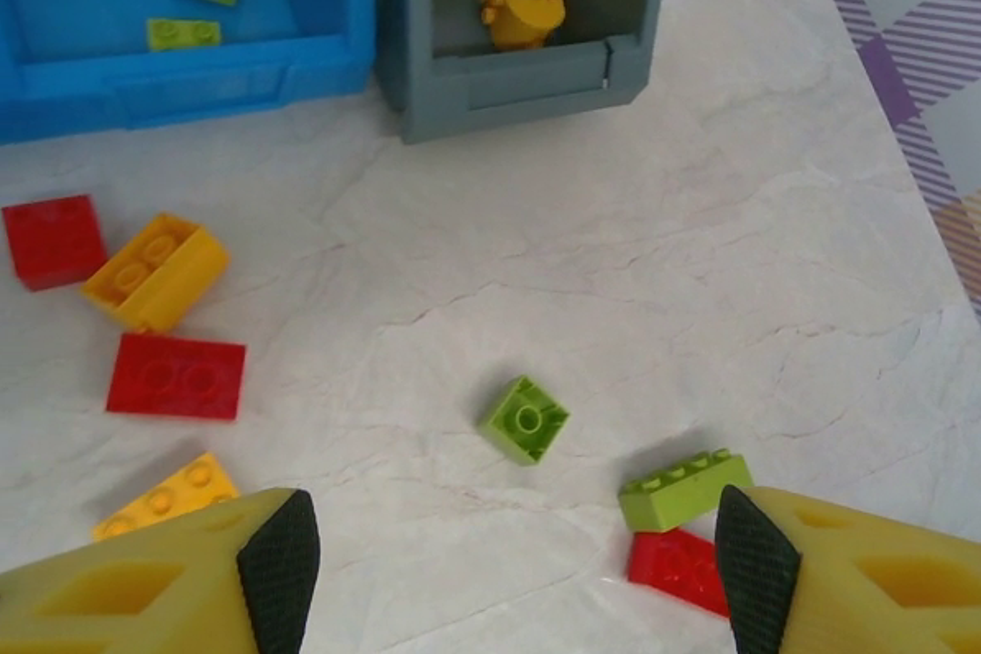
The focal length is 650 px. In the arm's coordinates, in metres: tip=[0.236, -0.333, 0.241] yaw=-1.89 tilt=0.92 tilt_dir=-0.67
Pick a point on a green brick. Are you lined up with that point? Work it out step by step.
Green brick: pixel (686, 490)
Spot straight below the gripper: (304, 535)
Error right in the image ≈ 0.178 m
Error up in the image ≈ 0.020 m
Image right, in the arm's axes = (cos(yaw), sin(yaw)) = (cos(-1.89), sin(-1.89)) = (-0.314, -0.949)
Image up, in the arm's axes = (-sin(yaw), cos(yaw)) = (0.949, -0.314)
Move = error right × image right + error up × image up = 0.178 × (-0.314, -0.949) + 0.020 × (0.949, -0.314) = (-0.037, -0.175) m
Target = tip + move = (0.236, -0.333) + (-0.037, -0.175) = (0.199, -0.508) m
Distance to move = √((-0.037)² + (-0.175)²) = 0.179 m
Lined up (within 0.02 m)? 0.179 ≥ 0.02, so no
